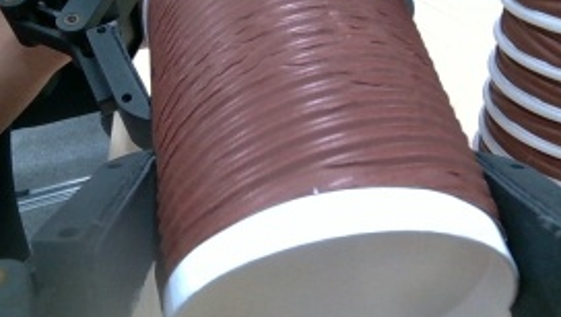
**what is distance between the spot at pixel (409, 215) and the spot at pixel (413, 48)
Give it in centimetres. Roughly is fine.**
They're about 4 centimeters apart.

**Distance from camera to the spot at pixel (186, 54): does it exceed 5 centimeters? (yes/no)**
Yes.

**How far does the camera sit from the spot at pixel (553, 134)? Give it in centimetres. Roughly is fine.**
Roughly 15 centimeters from the viewpoint.

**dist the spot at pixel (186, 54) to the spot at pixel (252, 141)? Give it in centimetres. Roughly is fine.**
About 3 centimeters, straight-line.

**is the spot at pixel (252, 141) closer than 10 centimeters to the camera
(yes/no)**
Yes.

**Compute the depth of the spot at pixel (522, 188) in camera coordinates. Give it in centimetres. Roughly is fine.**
8 centimeters from the camera.

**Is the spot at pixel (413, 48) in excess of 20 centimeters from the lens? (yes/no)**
No.

